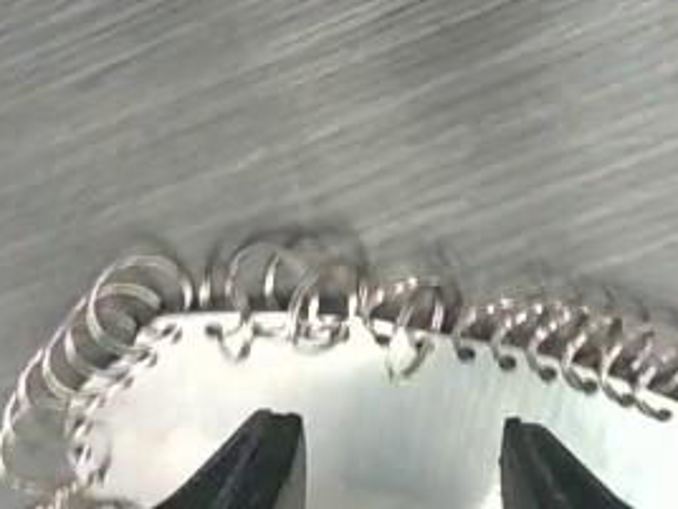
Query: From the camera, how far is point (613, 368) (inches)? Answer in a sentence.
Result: Point (613, 368) appears at a camera distance of 8.8 inches.
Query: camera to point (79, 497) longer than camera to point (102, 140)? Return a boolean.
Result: true
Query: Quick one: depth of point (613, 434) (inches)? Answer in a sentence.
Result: Point (613, 434) is at a depth of 9.0 inches.
